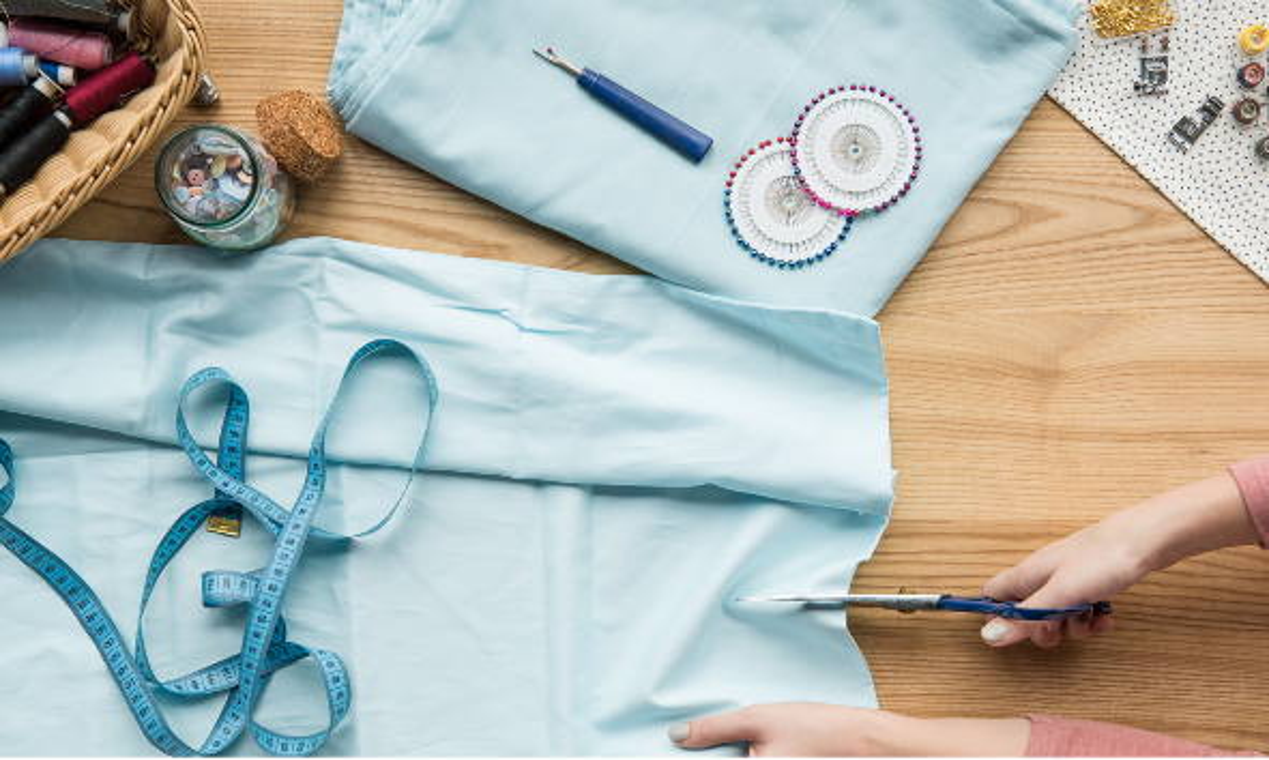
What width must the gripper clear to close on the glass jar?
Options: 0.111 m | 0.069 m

0.069 m

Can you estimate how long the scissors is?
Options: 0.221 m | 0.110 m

0.221 m

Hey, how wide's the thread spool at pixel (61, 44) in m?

0.020 m

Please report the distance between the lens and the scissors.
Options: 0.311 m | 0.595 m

0.595 m

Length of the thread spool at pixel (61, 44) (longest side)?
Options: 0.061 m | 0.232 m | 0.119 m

0.061 m

